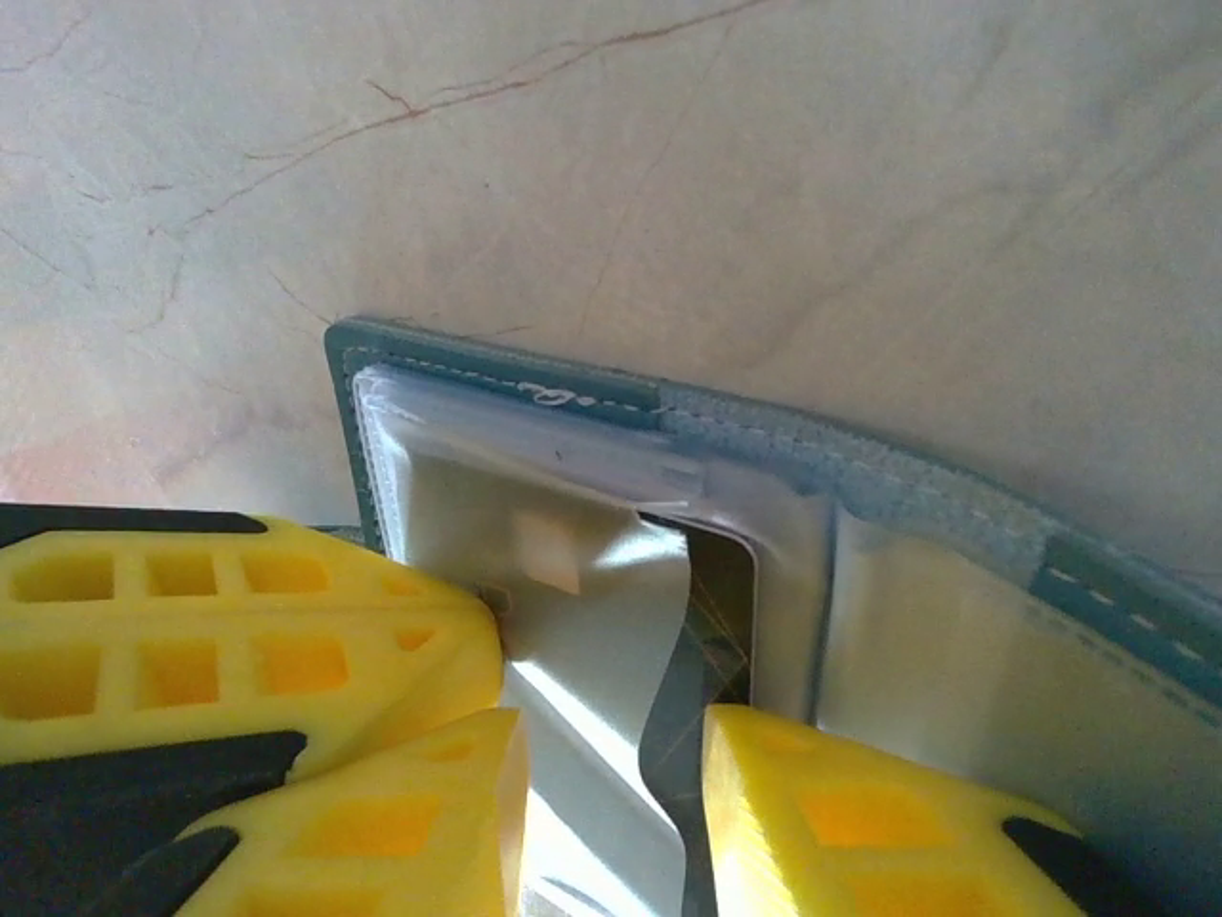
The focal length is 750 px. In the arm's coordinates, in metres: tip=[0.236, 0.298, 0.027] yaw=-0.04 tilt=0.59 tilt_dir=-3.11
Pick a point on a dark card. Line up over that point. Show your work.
Dark card: pixel (722, 602)
Where the gripper would land: (647, 703)
Gap right in the picture ≈ 0.009 m
Gap up in the picture ≈ 0.021 m
Picture right, in the arm's axes = (cos(yaw), sin(yaw)) = (cos(-0.04), sin(-0.04)) = (0.999, -0.040)
Picture up, in the arm's axes = (-sin(yaw), cos(yaw)) = (0.040, 0.999)
Move = gap right × picture right + gap up × picture up = 0.009 × (0.999, -0.040) + 0.021 × (0.040, 0.999) = (0.010, 0.021) m
Target = tip + move = (0.236, 0.298) + (0.010, 0.021) = (0.246, 0.319) m
Distance to move = √(0.010² + 0.021²) = 0.023 m
Lined up before the move (within 0.02 m)? 0.023 ≥ 0.02, so no
